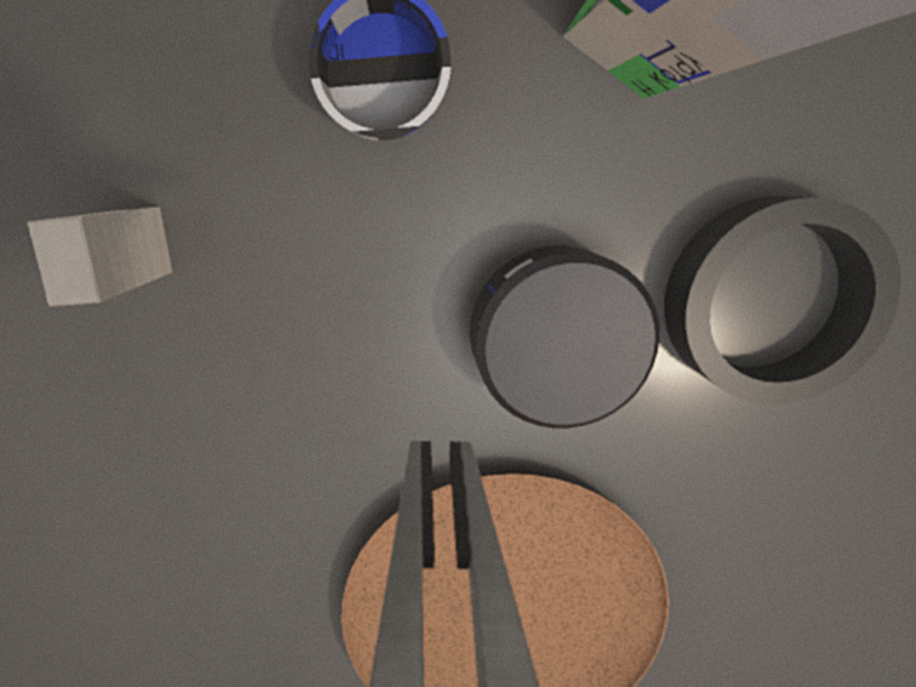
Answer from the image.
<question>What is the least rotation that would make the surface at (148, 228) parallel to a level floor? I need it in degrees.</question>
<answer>90°</answer>
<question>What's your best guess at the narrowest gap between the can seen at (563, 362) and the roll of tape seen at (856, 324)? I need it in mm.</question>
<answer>15 millimeters</answer>
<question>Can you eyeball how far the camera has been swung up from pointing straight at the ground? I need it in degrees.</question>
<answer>17°</answer>
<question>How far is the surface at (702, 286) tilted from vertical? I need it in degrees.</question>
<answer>89°</answer>
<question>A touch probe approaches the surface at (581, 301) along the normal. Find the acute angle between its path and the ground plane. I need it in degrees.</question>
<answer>90°</answer>
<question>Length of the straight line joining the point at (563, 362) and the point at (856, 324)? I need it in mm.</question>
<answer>146 millimeters</answer>
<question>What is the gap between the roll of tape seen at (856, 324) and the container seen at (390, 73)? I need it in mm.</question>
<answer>139 millimeters</answer>
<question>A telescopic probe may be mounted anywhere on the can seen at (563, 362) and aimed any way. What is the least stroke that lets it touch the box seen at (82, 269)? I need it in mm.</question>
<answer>151 millimeters</answer>
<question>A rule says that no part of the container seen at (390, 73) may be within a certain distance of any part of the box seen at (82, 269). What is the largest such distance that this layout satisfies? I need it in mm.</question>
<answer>95 millimeters</answer>
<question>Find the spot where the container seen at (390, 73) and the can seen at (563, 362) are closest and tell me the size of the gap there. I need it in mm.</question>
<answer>75 millimeters</answer>
